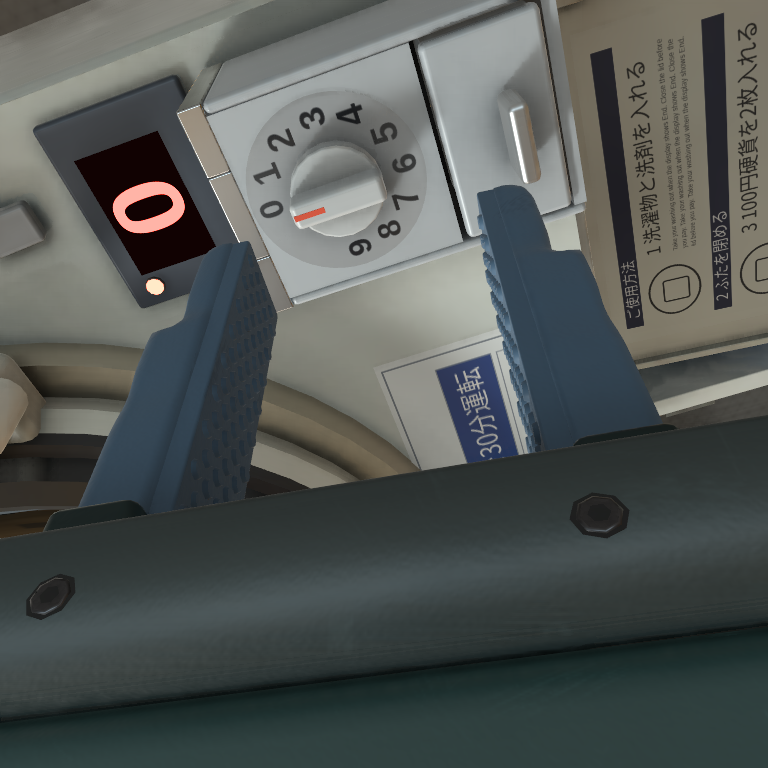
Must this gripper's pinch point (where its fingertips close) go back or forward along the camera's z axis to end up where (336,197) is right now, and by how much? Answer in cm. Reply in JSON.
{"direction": "forward", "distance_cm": 5.7}

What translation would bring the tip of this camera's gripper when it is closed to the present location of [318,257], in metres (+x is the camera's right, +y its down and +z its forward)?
(-0.019, -0.015, 0.085)

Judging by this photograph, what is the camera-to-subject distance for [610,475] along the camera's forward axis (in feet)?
0.20

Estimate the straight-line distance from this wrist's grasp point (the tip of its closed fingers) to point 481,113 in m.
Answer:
0.09

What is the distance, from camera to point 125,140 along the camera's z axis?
25.9 cm

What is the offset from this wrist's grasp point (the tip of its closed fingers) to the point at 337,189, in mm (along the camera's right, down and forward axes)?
(-11, -30, 57)

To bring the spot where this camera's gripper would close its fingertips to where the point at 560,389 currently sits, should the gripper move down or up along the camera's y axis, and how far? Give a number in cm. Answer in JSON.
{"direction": "down", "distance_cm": 2.8}

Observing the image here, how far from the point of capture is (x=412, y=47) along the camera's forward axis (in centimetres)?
24.8

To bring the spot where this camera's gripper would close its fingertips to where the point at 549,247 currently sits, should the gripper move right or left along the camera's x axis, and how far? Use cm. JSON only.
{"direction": "right", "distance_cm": 3.1}

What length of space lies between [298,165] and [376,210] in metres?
0.03

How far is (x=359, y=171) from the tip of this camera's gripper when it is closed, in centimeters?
7.2

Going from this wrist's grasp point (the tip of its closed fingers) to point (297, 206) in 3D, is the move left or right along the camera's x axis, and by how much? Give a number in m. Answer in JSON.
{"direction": "left", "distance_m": 0.023}

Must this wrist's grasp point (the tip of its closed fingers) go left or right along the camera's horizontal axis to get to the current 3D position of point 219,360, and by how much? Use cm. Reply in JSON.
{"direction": "left", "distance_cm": 2.5}

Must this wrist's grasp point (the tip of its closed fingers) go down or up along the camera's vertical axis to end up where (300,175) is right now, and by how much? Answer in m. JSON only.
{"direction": "up", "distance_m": 0.036}

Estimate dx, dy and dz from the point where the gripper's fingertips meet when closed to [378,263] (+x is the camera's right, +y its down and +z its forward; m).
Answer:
(0.001, -0.014, 0.088)

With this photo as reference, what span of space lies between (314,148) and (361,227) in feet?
0.09

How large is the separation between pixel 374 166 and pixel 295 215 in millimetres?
28

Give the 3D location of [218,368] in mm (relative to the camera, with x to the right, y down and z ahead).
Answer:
(-27, -3, 116)

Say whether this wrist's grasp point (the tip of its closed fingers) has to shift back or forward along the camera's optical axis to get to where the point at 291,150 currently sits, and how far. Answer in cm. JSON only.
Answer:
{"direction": "forward", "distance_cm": 6.4}

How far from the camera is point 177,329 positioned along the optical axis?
0.404ft
